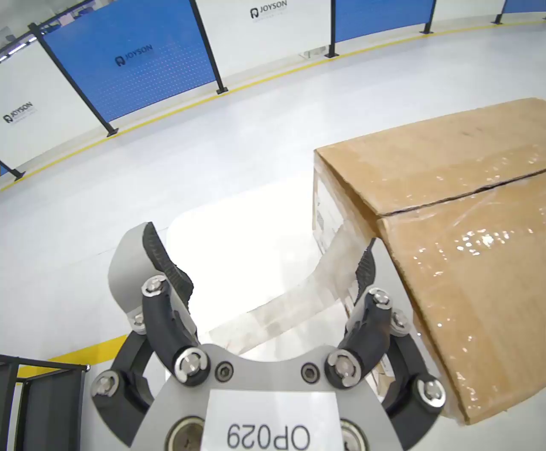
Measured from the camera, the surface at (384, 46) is 2.3 meters away.
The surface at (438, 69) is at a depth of 1.8 meters.
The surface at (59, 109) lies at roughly 2.1 meters from the camera.
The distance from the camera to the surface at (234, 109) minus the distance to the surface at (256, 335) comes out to 1.8 meters.
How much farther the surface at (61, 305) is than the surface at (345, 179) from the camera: 1.0 meters.
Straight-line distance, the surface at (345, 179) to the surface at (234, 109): 2.3 meters.
